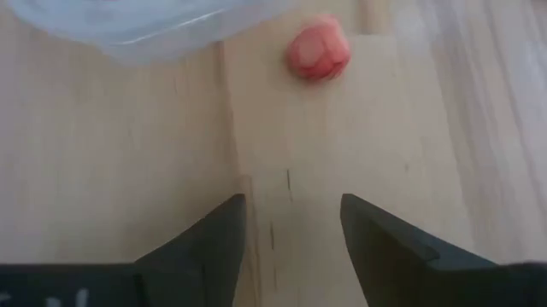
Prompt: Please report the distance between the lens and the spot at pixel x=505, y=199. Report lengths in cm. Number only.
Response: 14.7

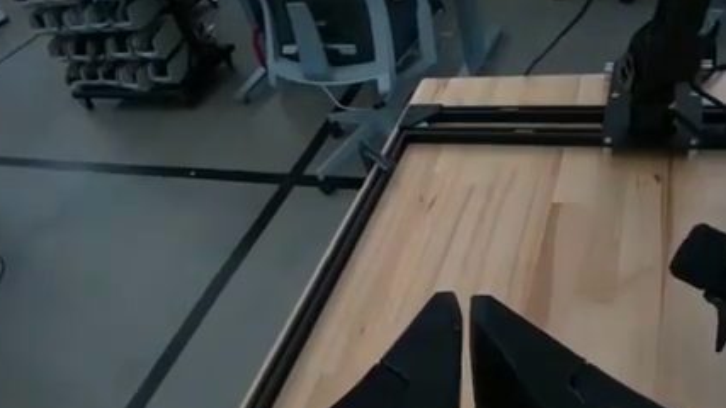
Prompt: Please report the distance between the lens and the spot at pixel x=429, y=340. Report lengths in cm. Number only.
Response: 8.1

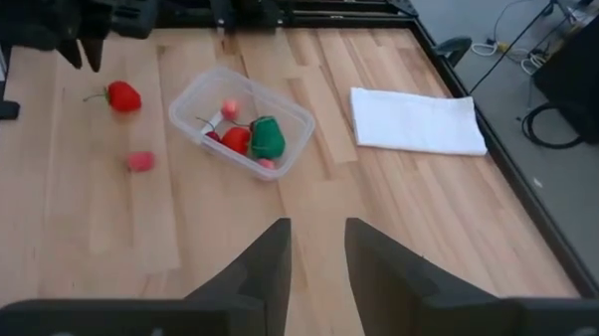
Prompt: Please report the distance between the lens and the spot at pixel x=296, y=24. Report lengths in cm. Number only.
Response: 62.5

